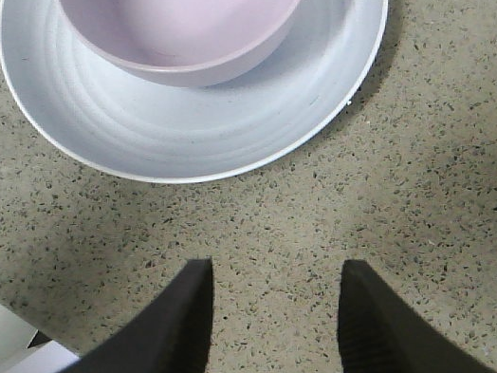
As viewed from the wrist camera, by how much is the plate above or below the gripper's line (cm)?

up: 0.4 cm

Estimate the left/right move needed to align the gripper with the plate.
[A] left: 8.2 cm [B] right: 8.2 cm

[A]

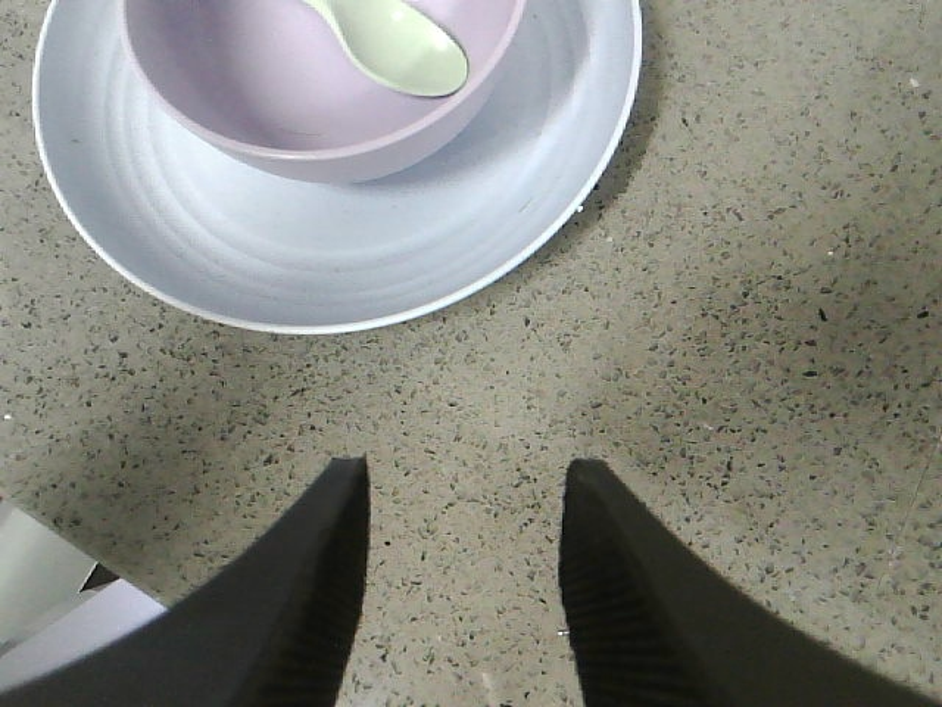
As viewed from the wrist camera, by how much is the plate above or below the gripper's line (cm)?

up: 0.6 cm

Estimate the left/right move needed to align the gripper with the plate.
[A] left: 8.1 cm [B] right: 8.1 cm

[A]

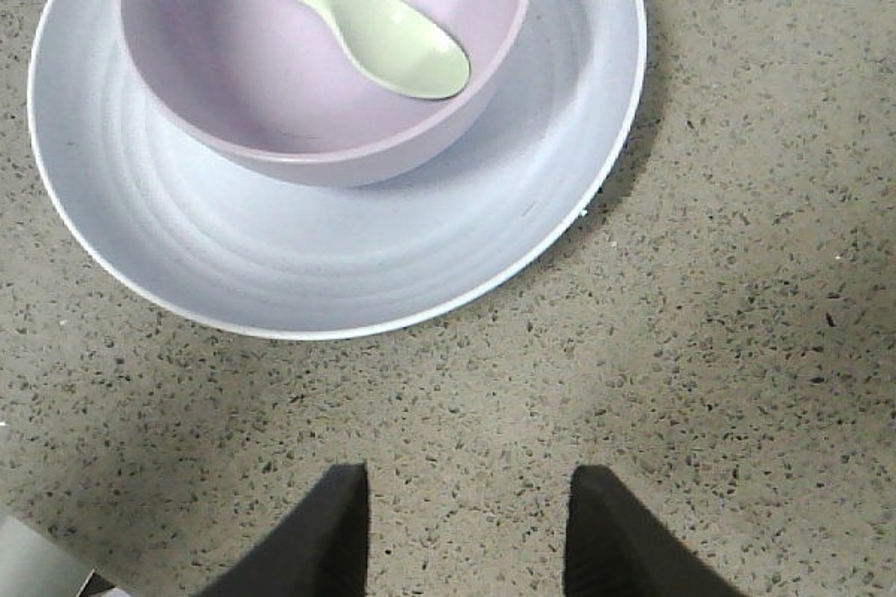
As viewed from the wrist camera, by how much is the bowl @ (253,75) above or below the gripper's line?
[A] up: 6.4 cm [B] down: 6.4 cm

[A]

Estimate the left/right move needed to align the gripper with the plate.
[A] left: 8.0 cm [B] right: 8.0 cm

[A]

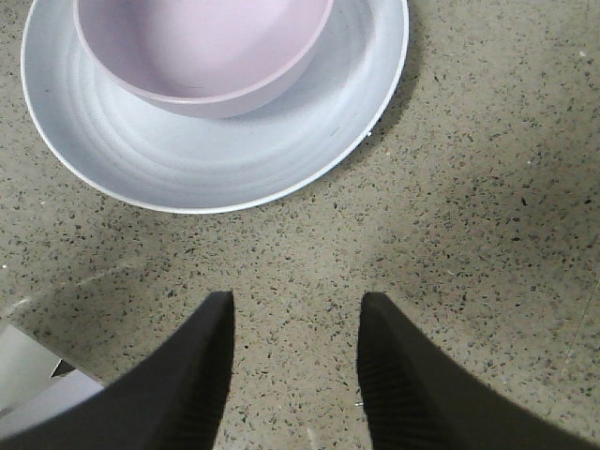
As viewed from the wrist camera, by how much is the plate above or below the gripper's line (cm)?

up: 0.5 cm

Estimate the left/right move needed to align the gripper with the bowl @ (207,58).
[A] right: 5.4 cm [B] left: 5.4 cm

[B]

